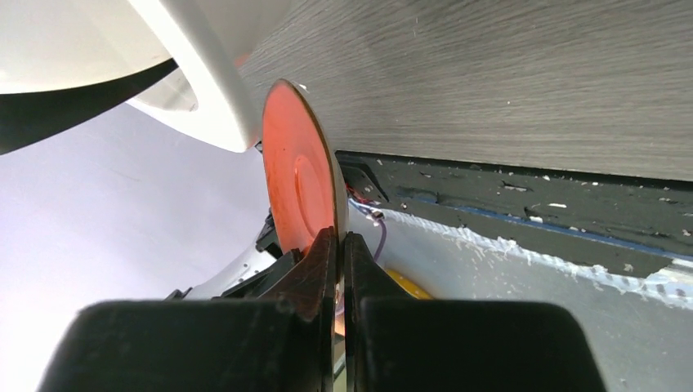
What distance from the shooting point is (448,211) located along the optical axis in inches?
15.12

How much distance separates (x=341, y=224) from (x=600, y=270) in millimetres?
260

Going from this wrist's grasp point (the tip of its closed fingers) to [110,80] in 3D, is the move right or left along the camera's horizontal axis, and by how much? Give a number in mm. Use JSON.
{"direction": "left", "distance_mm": 71}

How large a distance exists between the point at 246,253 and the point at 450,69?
379mm

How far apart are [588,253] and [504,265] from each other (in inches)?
5.00

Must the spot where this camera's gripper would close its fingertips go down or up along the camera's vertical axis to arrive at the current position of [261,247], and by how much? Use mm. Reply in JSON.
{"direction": "down", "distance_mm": 52}

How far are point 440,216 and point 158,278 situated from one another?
0.590 m

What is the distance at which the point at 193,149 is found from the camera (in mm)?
710

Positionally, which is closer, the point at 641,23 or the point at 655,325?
the point at 641,23

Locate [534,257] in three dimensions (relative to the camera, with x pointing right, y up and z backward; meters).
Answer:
(0.180, -0.059, -0.340)

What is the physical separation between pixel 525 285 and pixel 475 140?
8.87 inches

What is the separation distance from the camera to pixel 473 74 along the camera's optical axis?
219 millimetres

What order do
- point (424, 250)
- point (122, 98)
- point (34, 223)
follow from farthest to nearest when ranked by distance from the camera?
point (34, 223), point (424, 250), point (122, 98)

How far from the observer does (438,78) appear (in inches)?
9.57

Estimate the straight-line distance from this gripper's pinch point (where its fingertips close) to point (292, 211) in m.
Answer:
0.057

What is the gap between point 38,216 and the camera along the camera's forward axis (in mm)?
590

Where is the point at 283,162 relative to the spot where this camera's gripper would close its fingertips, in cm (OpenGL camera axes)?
(-3.1, 3.5, -3.7)

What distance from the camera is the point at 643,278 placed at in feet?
0.846

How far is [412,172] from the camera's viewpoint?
380 mm

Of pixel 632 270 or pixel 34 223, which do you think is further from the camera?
pixel 34 223

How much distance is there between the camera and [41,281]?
0.604 m

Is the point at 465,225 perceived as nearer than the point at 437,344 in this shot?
No

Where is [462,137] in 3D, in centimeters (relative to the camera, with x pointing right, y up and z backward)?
(8.9, 4.7, -27.7)

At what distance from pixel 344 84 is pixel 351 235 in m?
0.232

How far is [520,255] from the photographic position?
1.164 feet

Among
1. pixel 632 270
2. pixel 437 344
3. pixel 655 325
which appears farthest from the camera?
pixel 655 325

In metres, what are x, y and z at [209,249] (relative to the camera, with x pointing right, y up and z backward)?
(-0.298, -0.112, -0.755)
